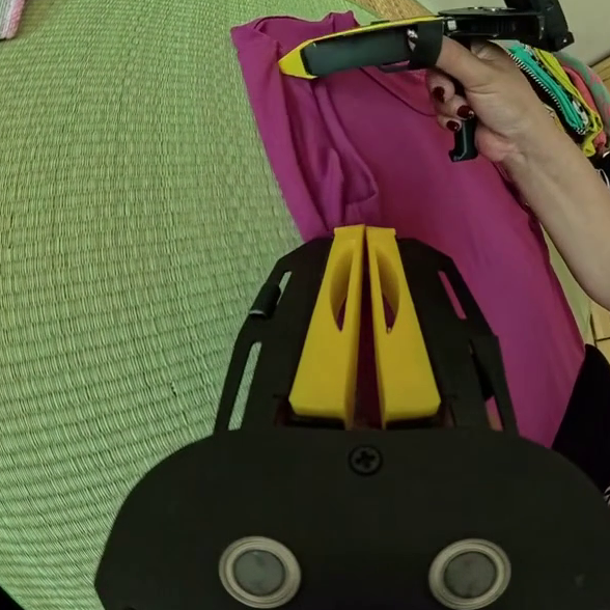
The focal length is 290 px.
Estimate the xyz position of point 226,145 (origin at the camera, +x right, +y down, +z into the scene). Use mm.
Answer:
(-76, -137, 233)

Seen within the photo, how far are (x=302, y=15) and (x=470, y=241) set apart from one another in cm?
46.4

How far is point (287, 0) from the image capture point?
0.297 m

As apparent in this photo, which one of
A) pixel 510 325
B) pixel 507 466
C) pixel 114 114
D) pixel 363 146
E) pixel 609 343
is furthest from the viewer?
pixel 609 343

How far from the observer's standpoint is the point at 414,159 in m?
0.371

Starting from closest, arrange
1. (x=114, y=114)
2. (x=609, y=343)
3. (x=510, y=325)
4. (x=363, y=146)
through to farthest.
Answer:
(x=114, y=114), (x=363, y=146), (x=510, y=325), (x=609, y=343)

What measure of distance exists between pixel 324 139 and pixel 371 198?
82mm

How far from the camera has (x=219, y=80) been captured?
0.234m

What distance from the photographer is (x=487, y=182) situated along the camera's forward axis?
0.491 m

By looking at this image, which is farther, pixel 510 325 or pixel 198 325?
pixel 510 325

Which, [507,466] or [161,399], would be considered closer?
[507,466]

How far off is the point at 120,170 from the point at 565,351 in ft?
2.909

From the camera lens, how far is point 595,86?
711mm

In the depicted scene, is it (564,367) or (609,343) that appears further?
(609,343)

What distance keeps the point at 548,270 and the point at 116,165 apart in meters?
0.863

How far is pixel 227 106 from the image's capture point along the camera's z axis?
9.32 inches

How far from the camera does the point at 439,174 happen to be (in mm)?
398

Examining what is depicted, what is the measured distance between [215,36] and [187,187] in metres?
0.204

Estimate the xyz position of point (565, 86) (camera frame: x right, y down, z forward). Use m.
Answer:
(0.977, -0.790, 0.580)

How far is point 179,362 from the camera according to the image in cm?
19.5

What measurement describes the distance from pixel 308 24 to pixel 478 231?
0.430m

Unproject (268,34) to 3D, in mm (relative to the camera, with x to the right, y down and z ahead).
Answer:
(-62, -310, 248)

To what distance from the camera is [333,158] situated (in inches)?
10.33
